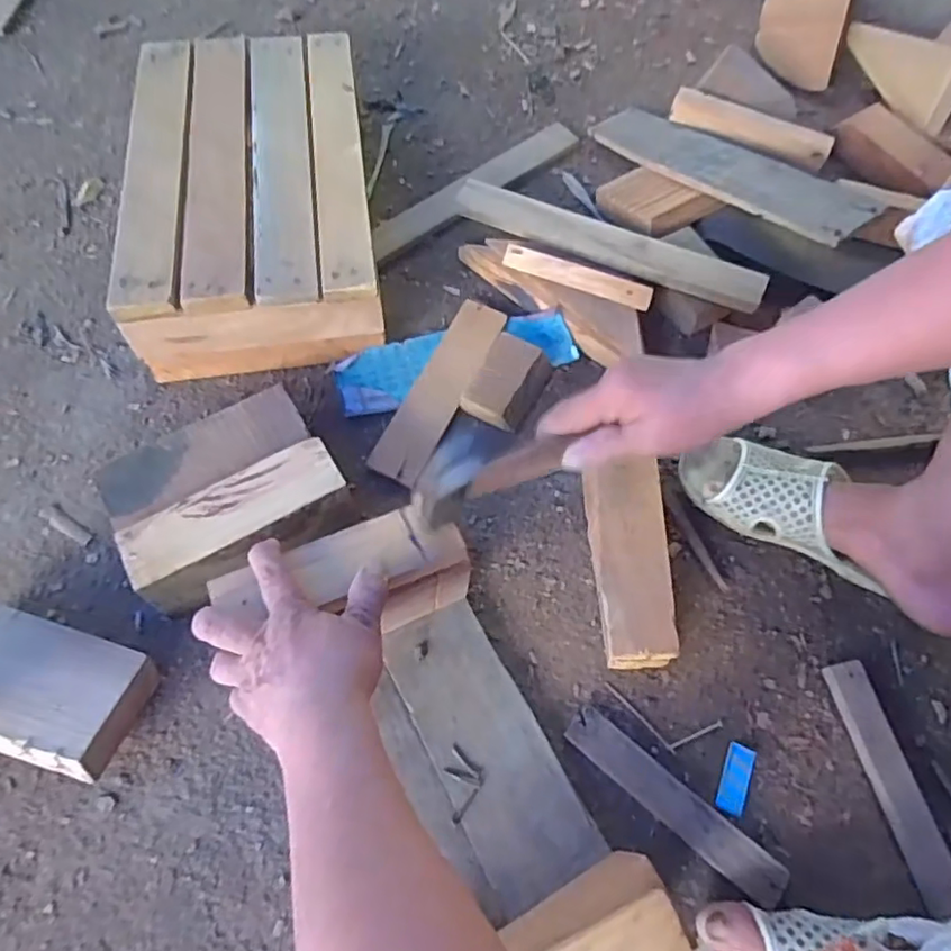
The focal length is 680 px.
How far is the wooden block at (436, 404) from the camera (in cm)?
61.9
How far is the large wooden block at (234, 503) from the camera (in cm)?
53.7
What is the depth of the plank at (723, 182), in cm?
71.0
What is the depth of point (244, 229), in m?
0.630
